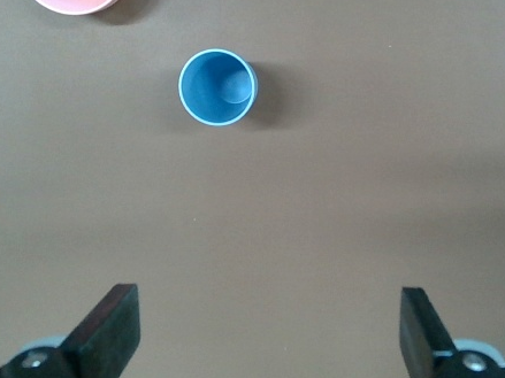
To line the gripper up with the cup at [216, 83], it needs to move 4 in left.
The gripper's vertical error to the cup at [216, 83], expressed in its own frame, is 3 in up.
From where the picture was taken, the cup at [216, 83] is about 22 in away.
